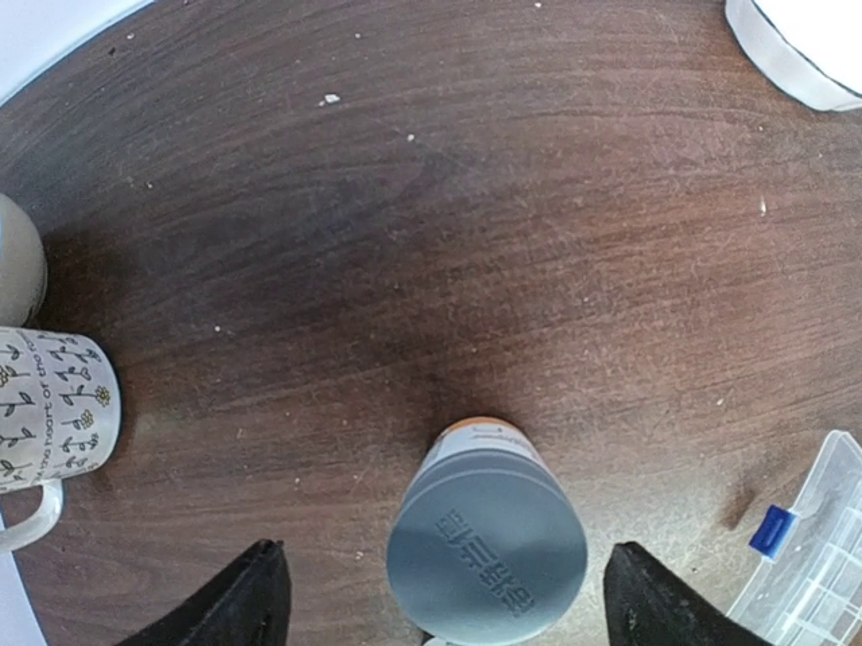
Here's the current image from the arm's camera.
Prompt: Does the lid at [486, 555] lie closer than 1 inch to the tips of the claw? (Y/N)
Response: Y

